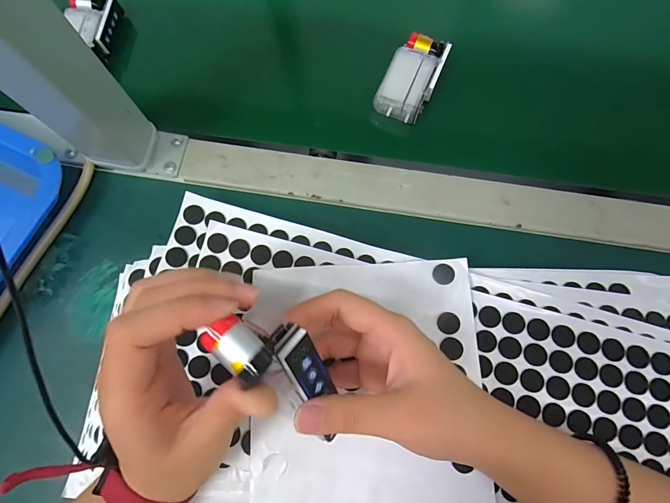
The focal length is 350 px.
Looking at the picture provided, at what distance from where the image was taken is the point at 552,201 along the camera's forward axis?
291 mm

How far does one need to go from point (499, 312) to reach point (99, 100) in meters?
0.307

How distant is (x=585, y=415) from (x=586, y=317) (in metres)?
0.064

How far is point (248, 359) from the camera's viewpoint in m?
0.137

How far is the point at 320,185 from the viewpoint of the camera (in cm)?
29.7

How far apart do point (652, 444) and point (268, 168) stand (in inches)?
13.03

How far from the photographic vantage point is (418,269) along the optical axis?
25.1cm

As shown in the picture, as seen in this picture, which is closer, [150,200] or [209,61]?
[150,200]

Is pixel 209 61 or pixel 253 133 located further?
pixel 253 133

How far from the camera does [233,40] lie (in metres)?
0.662

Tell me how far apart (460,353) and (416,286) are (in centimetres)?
5.2

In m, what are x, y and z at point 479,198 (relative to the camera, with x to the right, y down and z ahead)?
(0.119, -0.043, 0.292)

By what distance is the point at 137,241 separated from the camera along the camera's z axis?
29.3cm

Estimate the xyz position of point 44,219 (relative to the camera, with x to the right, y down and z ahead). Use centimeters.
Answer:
(-23.3, -2.6, 28.5)

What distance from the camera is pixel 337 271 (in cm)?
25.3

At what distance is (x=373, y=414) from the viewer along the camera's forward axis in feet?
0.548

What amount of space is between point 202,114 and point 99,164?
0.474 meters

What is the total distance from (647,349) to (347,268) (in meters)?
0.210

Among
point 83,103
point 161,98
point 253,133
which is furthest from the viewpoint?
point 253,133

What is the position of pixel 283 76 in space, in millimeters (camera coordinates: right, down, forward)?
(-104, -357, 723)

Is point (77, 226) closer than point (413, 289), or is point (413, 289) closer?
point (413, 289)

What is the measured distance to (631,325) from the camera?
0.248 metres

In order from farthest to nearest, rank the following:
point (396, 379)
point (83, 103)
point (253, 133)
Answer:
point (253, 133) → point (83, 103) → point (396, 379)
